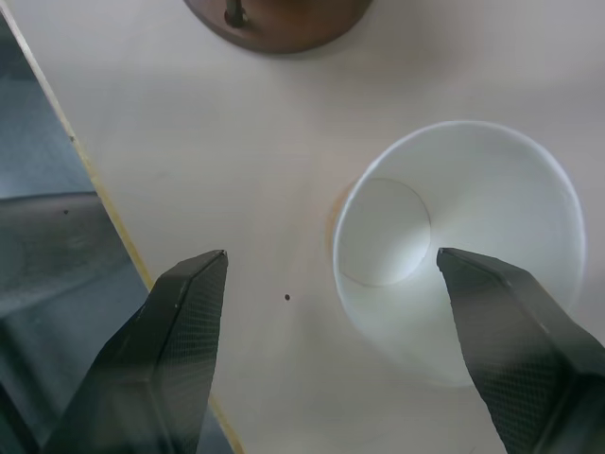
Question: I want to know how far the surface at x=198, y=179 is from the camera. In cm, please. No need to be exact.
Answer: 18

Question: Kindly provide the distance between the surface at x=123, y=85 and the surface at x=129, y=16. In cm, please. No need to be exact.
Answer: 3

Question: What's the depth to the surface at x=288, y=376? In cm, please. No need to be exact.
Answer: 19

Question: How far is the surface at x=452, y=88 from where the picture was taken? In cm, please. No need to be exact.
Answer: 18

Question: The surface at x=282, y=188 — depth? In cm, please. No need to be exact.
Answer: 18

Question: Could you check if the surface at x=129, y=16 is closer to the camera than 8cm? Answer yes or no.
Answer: no

